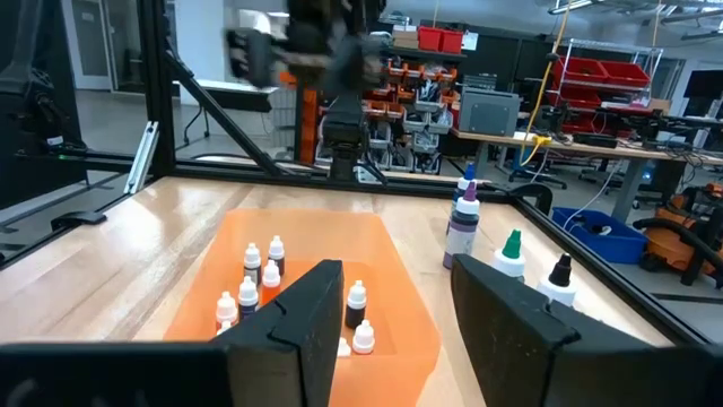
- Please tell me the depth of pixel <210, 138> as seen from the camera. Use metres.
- 4.120 m
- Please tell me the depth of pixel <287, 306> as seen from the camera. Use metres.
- 0.070 m
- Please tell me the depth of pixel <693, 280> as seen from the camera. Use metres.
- 2.269 m
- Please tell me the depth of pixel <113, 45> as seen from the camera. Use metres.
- 4.420 m
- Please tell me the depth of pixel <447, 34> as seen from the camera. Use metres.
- 2.077 m
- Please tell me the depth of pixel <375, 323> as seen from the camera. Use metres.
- 0.364 m
